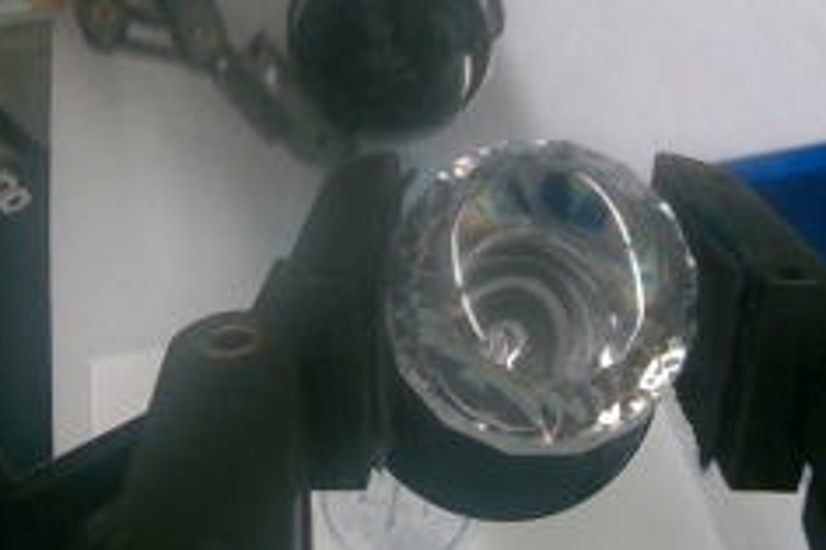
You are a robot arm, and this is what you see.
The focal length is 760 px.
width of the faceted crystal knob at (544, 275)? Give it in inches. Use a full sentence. The estimated width of the faceted crystal knob at (544, 275) is 1.3 inches.
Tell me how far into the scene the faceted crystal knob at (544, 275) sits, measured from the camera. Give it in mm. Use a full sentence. The faceted crystal knob at (544, 275) appears at a camera distance of 86 millimeters.
